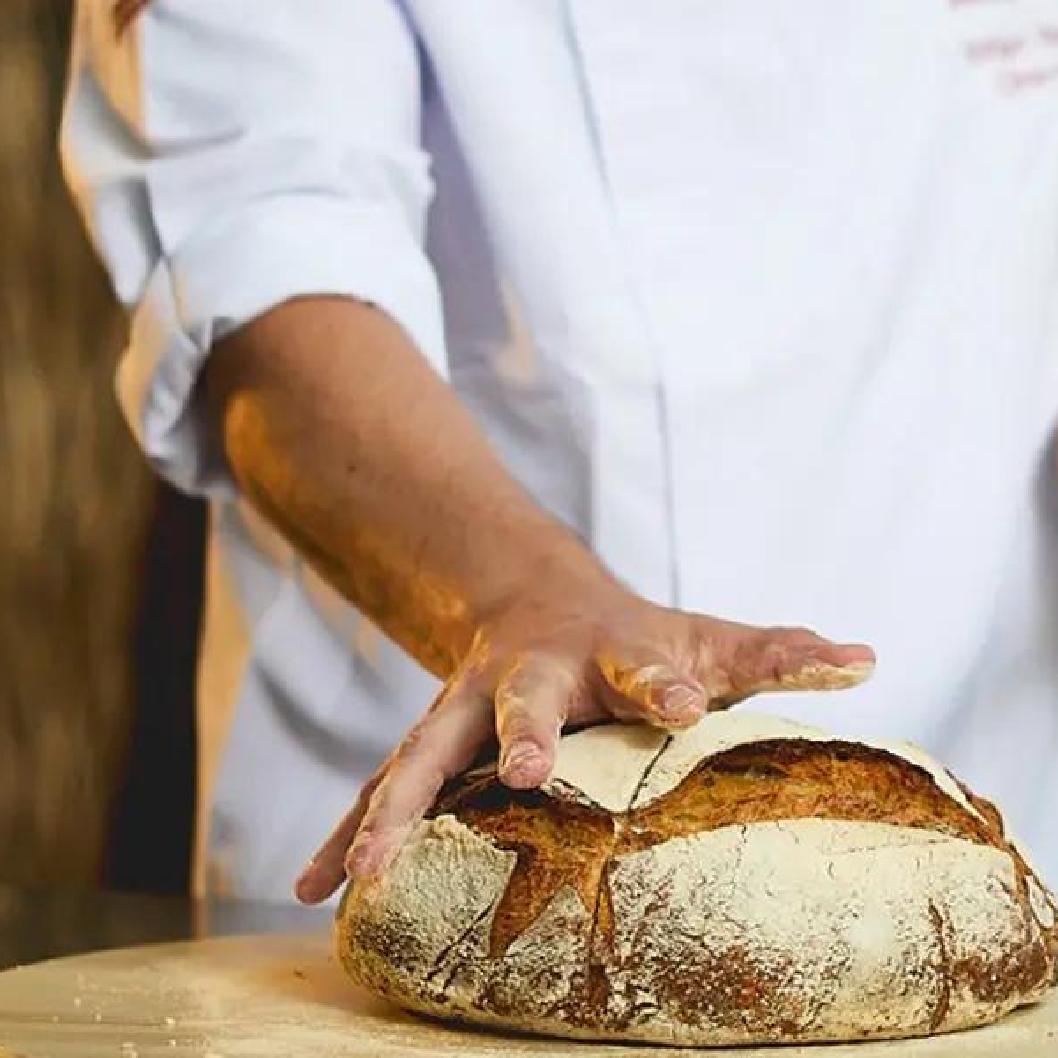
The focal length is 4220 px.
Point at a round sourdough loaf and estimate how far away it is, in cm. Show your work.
Position in the image: (711, 893)
Edges: (342, 900), (1048, 893)
Apparent size = sqrt((1048 - 342)^2 + (900 - 893)^2) = 706 px
Actual size ≈ 26.0 cm
Distance from the camera = focal length * actual size / apparent size = 4220 * 26.0 / 706 = 155.4 cm
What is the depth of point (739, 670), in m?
1.589
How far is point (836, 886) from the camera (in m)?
1.548
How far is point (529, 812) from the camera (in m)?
1.581
